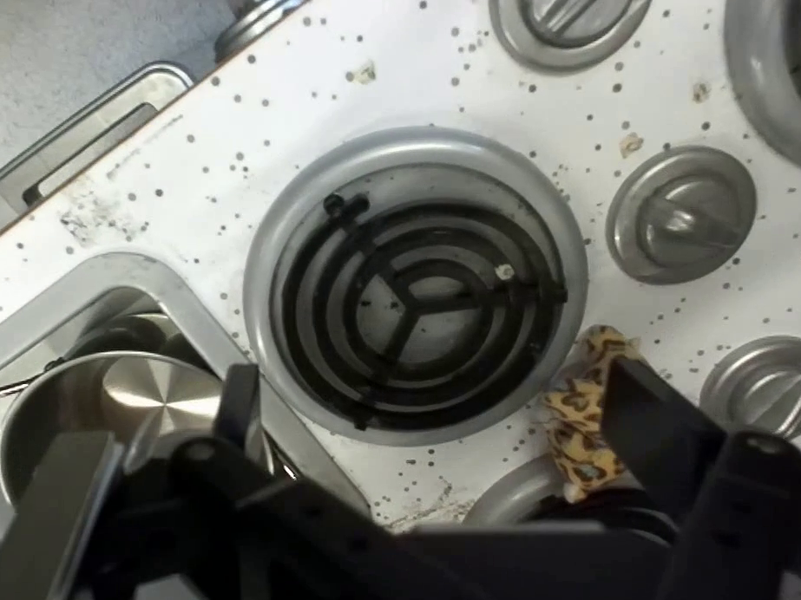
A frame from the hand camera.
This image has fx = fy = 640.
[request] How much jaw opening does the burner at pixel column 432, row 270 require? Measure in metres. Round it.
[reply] 0.11 m
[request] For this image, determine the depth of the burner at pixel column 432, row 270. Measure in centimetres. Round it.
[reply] 25 cm
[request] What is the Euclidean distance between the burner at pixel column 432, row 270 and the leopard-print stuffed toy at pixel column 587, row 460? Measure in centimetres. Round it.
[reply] 10 cm
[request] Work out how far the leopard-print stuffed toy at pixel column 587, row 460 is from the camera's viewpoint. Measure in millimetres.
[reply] 253 mm
